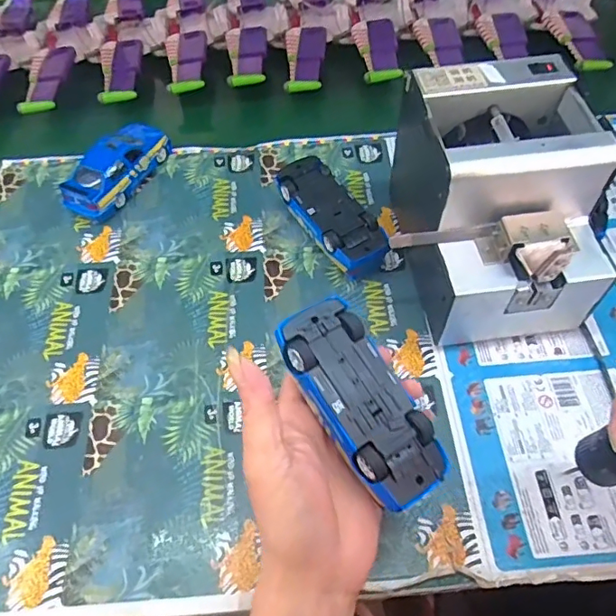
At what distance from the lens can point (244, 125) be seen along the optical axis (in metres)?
0.67

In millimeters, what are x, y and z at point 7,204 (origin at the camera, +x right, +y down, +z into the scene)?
(-315, -109, 548)

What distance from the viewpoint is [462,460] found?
1.280ft

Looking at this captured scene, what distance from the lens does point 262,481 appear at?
271 mm

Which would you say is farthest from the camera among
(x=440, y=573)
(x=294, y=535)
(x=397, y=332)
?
(x=397, y=332)

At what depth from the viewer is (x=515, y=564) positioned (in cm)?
34.9

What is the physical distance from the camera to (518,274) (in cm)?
37.9

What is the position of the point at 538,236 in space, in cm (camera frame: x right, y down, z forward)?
(16.5, -5.1, 37.4)

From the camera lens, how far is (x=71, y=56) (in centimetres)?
66.0

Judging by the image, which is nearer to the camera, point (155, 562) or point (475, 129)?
point (155, 562)

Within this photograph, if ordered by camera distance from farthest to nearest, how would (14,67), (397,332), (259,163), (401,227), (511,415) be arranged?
1. (14,67)
2. (259,163)
3. (401,227)
4. (397,332)
5. (511,415)

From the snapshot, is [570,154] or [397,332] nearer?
[570,154]

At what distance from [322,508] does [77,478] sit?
21.3 cm

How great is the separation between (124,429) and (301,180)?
0.887 feet

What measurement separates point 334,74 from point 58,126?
1.204 ft

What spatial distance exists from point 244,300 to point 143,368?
0.11 m

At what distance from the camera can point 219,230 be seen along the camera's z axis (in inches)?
20.49

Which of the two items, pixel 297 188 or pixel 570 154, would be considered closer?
pixel 570 154

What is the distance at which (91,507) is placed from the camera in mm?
378

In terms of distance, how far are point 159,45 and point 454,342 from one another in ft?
1.79

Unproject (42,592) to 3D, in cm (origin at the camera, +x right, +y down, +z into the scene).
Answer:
(-17.8, 19.0, 35.0)

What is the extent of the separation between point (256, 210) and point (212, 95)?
237 millimetres

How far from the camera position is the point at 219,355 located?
0.44 metres
